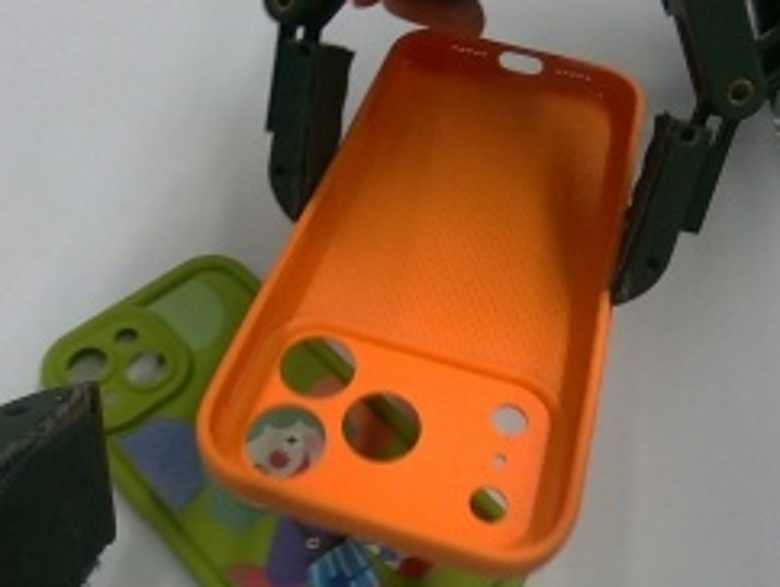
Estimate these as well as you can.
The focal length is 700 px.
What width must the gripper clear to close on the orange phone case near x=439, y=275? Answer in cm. 7.4 cm.
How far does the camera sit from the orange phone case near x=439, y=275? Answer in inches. 6.7 in.
